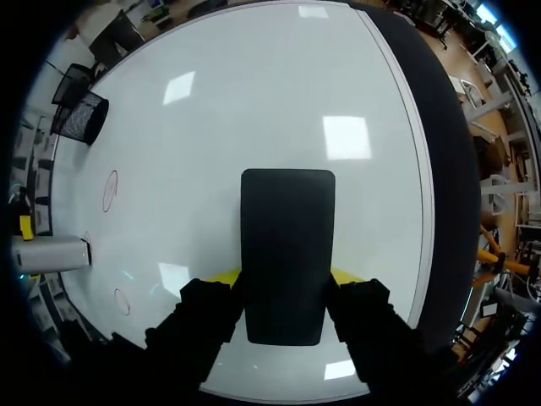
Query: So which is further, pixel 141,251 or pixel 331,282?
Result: Pixel 141,251.
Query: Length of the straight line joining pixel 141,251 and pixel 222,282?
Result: 128 mm.
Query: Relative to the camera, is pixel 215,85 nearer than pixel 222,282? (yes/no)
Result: No.
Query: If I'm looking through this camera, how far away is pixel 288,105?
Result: 130 mm.
